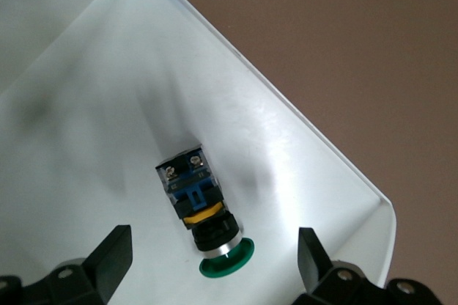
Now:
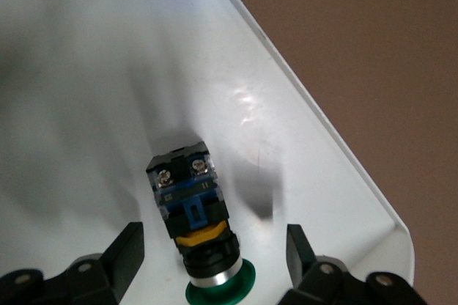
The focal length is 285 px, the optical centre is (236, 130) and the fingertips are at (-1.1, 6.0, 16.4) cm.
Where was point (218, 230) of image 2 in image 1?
[215, 209]
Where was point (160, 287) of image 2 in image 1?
[179, 266]
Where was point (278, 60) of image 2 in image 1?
[255, 72]
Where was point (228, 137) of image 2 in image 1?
[221, 137]
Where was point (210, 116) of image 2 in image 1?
[205, 123]
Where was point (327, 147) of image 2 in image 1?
[307, 137]
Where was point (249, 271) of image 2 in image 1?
[249, 244]
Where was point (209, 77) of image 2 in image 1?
[201, 92]
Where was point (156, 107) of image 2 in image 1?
[161, 120]
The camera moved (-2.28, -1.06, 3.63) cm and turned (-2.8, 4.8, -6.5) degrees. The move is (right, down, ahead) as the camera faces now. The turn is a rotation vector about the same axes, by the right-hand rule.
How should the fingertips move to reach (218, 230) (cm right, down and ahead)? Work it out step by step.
In image 1: (215, 209)
Lens distortion: small
Without the rotation = (215, 209) rotated by (2.8, -4.8, 6.5) degrees = (183, 191)
Parallax in y = 191 - 230 = -39 px
Pixels from centre = 191 - 130 = 61 px
Depth = (focal length · move down - pixels from centre · move ahead) / parallax = (285 · (-1.06) - 61 · 3.63) / (-39) = (-302.1 - 221.43) / (-39) = -523.53 / (-39) = 13.4 cm
Right of the camera = (x - centre x) · depth / focal length = (218 - 236) · 13.4 / 285 = -0.8 cm
Down from the camera = (y - centre y) · depth / focal length = (230 - 130) · 13.4 / 285 = 4.7 cm
From the fingertips = (right, down, depth) - fingertips = (-0.8, 4.7, 13.4) - (-1.1, 6.0, 16.4) = (0.3, -1.3, -3.0) cm
If I closed now, would that point be between the fingertips? maybe
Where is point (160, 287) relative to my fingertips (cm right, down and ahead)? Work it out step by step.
In image 1: (179, 266)
Lens distortion: small
Without the rotation = (179, 266) rotated by (2.8, -4.8, 6.5) degrees = (141, 244)
Parallax in y = 244 - 287 = -43 px
Pixels from centre = 244 - 130 = 114 px
Depth = (focal length · move down - pixels from centre · move ahead) / parallax = (285 · (-1.06) - 114 · 3.63) / (-43) = (-302.1 - 413.82) / (-43) = -715.92 / (-43) = 16.6 cm
Right of the camera = (x - centre x) · depth / focal length = (160 - 236) · 16.6 / 285 = -4.4 cm
Down from the camera = (y - centre y) · depth / focal length = (287 - 130) · 16.6 / 285 = 9.1 cm
From the fingertips = (right, down, depth) - fingertips = (-4.4, 9.1, 16.6) - (-1.1, 6.0, 16.4) = (-3.3, 3.1, 0.2) cm
If I closed now, would that point be between the fingertips? no
